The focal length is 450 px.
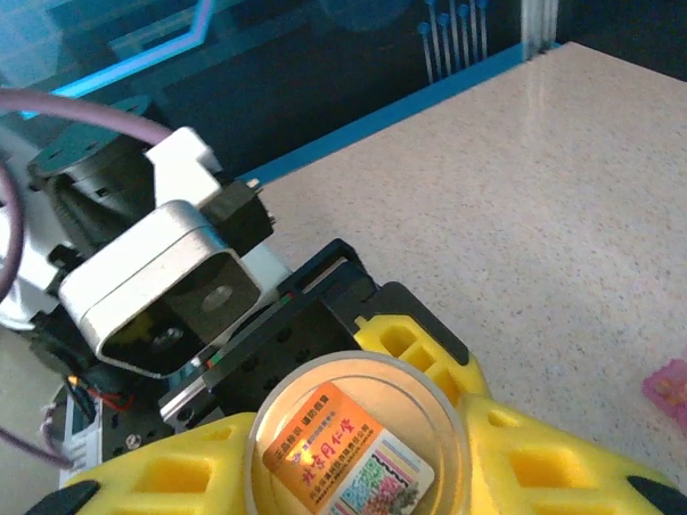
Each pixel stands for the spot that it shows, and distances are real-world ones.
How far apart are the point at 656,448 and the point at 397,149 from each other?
1.570 ft

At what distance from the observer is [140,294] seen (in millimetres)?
110

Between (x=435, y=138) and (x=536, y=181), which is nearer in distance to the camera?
(x=536, y=181)

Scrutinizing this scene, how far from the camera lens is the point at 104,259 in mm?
116

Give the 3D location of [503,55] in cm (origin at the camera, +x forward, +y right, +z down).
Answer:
(79.5, 28.6, -36.3)

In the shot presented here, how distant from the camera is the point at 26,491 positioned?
0.437m

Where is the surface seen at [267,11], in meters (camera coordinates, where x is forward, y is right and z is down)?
(0.612, -0.104, -0.336)

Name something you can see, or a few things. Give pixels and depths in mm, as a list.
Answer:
- pink box [686, 385]: 322 mm

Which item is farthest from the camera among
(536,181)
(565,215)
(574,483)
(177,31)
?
(177,31)

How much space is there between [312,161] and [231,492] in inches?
27.04

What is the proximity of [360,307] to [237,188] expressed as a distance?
60mm

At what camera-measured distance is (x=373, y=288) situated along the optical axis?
16.3cm

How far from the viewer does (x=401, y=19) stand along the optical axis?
692 mm

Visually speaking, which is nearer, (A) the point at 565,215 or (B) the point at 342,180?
(A) the point at 565,215

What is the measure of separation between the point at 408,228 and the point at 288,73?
1.047 feet

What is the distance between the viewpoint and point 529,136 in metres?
0.600

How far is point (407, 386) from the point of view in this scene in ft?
0.258

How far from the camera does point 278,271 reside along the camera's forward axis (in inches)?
7.09
